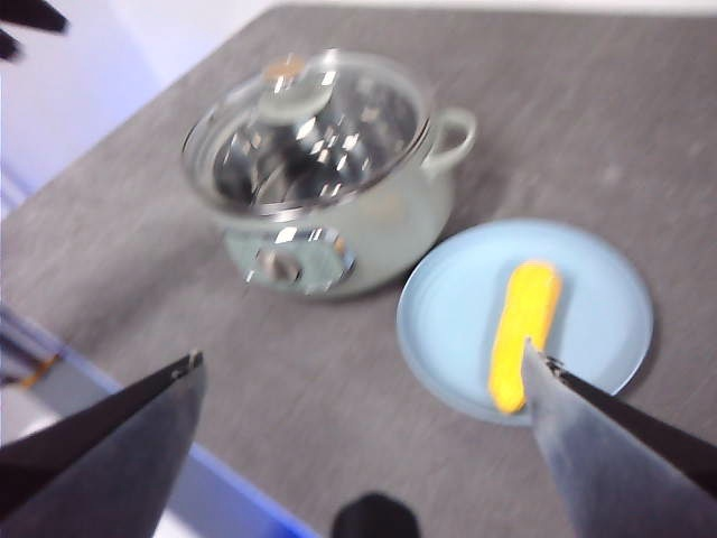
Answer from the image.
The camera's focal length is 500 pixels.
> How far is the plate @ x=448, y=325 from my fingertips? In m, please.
0.325 m
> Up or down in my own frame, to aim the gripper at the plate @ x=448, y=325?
down
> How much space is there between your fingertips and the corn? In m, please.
0.289 m
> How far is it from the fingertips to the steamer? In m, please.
0.448 m
